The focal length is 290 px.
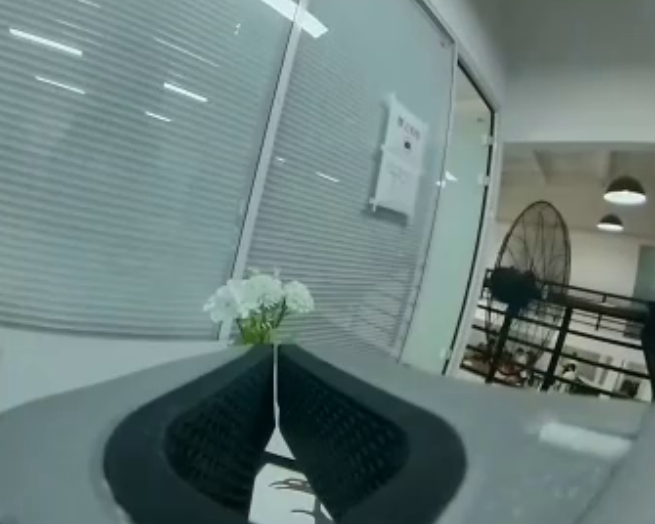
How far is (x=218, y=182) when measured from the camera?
69.7cm

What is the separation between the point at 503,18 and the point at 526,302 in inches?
102.02

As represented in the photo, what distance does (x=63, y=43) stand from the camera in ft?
1.143

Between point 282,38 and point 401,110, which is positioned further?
point 401,110

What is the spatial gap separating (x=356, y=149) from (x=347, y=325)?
69.3 centimetres

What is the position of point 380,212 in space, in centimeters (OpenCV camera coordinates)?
(21.8, -19.9, 120.1)

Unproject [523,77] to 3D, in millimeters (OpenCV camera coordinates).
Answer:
(1737, -1461, 2029)

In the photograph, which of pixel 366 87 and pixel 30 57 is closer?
pixel 30 57

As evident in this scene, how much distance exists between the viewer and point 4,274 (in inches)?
15.98

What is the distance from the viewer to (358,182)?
107.2 centimetres

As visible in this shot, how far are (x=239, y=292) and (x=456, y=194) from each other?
1707 mm

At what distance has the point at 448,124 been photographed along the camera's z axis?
1.470m

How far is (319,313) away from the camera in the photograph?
1.094 meters

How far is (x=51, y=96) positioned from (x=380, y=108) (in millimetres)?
1077

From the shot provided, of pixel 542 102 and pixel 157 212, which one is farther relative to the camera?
pixel 542 102

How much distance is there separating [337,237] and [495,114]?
6.535ft

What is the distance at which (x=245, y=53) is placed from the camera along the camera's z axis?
0.641 metres

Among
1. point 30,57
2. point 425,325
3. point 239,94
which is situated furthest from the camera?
point 425,325

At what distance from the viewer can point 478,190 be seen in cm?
208.2

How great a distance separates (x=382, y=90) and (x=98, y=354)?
1.259m

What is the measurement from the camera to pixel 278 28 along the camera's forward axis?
683 millimetres

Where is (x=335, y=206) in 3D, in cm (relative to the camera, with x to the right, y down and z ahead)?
(3.0, -19.2, 101.4)

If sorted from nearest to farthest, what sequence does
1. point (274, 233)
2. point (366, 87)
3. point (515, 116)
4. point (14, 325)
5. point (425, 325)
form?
point (14, 325)
point (274, 233)
point (366, 87)
point (425, 325)
point (515, 116)
